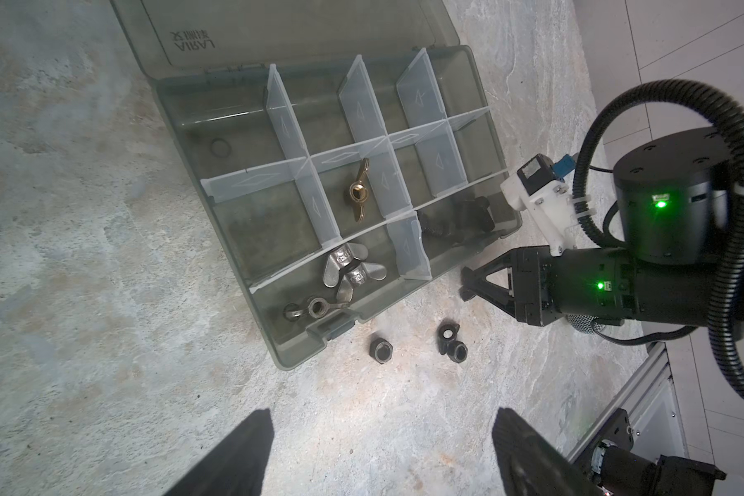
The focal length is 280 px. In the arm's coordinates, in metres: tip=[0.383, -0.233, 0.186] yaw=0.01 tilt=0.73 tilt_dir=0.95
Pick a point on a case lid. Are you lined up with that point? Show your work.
Case lid: pixel (414, 25)
Going straight down, the gripper lands at: (298, 352)
Offset right in the picture ≈ 0.129 m
Offset up in the picture ≈ 0.338 m
Picture right, in the arm's axes = (cos(yaw), sin(yaw)) = (cos(0.01), sin(0.01)) = (1.000, 0.010)
Picture up, in the arm's axes = (-sin(yaw), cos(yaw)) = (-0.010, 1.000)
Move = offset right × picture right + offset up × picture up = 0.129 × (1.000, 0.010) + 0.338 × (-0.010, 1.000) = (0.126, 0.339) m
Goal = tip + move = (0.383, -0.233) + (0.126, 0.339) = (0.509, 0.106) m
Length of the move = √(0.126² + 0.339²) = 0.362 m
Lined up (within 0.02 m)? 0.362 ≥ 0.02, so no
